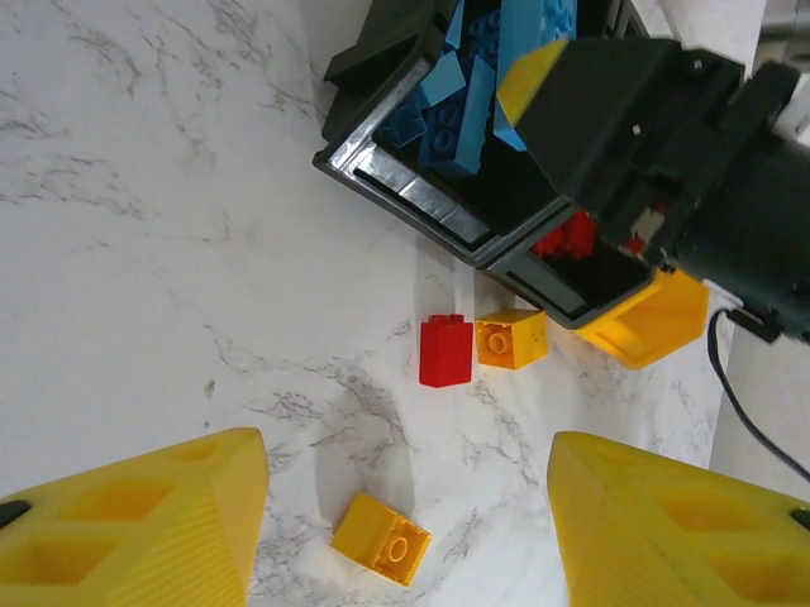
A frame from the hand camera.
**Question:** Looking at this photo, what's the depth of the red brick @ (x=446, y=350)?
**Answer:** 30 centimeters

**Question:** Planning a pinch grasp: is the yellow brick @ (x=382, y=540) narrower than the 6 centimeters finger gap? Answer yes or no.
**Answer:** yes

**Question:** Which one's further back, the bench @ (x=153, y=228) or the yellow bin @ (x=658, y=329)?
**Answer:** the yellow bin

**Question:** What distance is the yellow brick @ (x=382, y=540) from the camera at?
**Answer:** 26 centimeters

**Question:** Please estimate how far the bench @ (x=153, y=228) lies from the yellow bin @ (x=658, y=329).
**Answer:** 41 centimeters

